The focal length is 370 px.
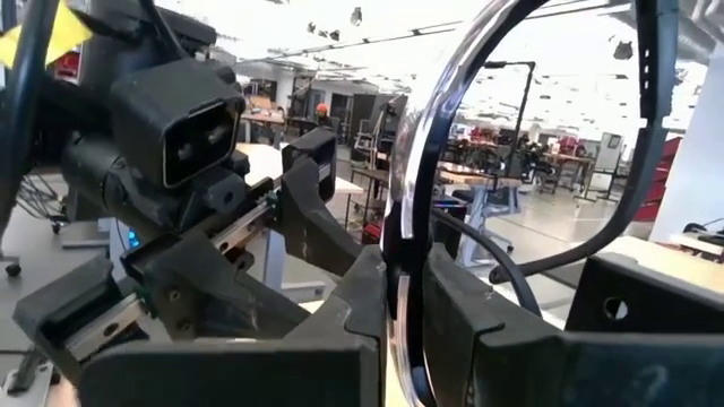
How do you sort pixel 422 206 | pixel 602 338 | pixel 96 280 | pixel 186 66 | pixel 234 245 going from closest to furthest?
pixel 602 338 < pixel 422 206 < pixel 96 280 < pixel 186 66 < pixel 234 245

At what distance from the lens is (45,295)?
14.0cm

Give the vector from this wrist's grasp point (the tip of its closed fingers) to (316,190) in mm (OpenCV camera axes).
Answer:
(-37, -25, 105)

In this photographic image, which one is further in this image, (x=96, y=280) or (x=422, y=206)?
(x=96, y=280)

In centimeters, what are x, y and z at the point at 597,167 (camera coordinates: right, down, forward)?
(313.8, -45.0, 483.9)

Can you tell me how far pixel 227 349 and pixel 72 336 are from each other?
6.17 inches

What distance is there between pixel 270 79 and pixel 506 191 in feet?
11.077

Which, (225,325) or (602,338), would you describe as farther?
(225,325)

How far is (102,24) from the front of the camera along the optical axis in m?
0.188

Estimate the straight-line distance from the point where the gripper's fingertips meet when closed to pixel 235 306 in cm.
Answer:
8.6

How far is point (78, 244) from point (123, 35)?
3.068 metres

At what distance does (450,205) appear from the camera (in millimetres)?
3346

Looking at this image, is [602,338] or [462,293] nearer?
[602,338]

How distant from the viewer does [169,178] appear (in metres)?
0.170

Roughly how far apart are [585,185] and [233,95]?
18.423ft

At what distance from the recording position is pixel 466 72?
0.090 metres

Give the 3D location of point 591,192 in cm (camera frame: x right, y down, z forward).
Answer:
(306.7, -12.0, 487.4)

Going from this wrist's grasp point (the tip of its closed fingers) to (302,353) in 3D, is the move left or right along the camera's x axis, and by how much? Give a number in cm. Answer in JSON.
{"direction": "left", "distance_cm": 1.6}

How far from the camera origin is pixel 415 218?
0.094 metres

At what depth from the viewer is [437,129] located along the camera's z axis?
0.090m

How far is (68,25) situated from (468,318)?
238 millimetres

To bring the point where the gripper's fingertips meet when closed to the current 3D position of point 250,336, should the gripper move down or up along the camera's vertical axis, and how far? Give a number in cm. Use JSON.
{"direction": "down", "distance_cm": 4.3}

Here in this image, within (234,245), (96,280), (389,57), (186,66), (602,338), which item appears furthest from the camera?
(389,57)

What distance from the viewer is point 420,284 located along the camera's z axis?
9.0cm

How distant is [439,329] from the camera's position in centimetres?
7.8

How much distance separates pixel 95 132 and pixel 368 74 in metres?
5.050

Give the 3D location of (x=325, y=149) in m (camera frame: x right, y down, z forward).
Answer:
(-0.024, -0.034, 0.241)
